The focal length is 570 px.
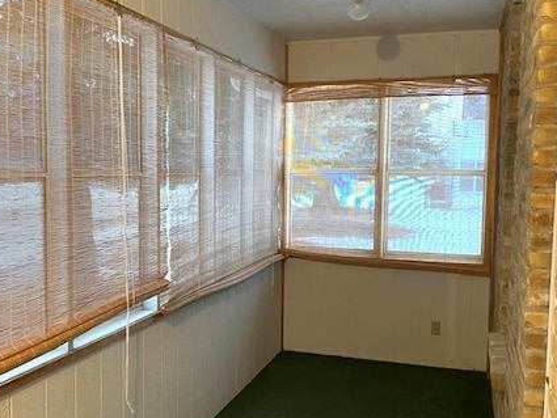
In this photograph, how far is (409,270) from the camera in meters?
4.35

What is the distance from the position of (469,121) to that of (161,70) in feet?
8.00

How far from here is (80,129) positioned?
2038 mm

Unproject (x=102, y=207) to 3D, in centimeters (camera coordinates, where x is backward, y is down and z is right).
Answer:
(-219, -1, -68)

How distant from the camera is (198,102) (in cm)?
296

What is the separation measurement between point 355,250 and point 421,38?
5.42 ft

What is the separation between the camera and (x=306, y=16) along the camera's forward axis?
3.67m

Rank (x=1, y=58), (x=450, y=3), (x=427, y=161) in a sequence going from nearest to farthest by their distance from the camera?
(x=1, y=58) → (x=450, y=3) → (x=427, y=161)

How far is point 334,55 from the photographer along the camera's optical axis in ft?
14.4

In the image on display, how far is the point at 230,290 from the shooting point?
353 centimetres

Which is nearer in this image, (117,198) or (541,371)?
(541,371)

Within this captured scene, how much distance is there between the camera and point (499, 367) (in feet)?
8.92

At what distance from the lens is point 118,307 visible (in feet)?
7.57

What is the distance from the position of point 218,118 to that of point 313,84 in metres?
1.42

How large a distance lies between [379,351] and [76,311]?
118 inches

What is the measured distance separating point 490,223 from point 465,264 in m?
0.34

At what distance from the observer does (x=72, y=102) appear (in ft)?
6.52

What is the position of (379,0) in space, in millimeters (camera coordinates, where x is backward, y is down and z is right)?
(-3317, -1214, 586)

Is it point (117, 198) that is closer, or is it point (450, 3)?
point (117, 198)

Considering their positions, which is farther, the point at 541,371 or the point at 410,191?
the point at 410,191

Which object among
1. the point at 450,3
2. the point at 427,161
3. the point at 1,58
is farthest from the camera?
the point at 427,161

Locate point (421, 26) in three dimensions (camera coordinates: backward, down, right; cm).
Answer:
(-397, -126, 99)

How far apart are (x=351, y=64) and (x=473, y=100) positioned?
93 centimetres
